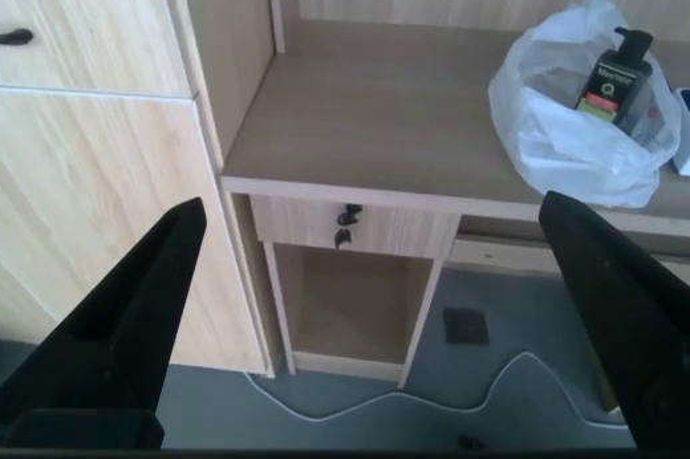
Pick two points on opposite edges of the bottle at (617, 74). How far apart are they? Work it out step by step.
Real span ≈ 6.1 cm
Edges: (597, 63), (641, 88)
Span in the image = √((641 - 597)² + (88 - 63)²) = 51 px
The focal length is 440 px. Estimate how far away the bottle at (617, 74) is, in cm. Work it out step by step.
Distance from the camera = focal length × real span / span in the image = 440 × 6.1 / 51 = 52.6 cm
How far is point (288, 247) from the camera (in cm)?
76.8
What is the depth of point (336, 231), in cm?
58.6
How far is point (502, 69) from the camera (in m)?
0.525
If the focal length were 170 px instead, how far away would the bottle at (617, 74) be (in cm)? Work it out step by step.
Distance from the camera = focal length × real span / span in the image = 170 × 6.1 / 51 = 20.3 cm
